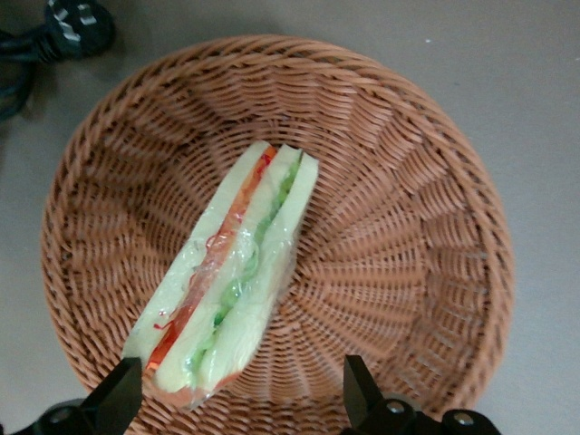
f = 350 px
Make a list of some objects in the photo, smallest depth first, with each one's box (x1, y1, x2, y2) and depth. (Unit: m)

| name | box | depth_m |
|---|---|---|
| wrapped sandwich | [123, 141, 318, 406] | 0.160 |
| black power plug | [0, 0, 115, 121] | 0.224 |
| brown wicker basket | [42, 36, 513, 434] | 0.238 |

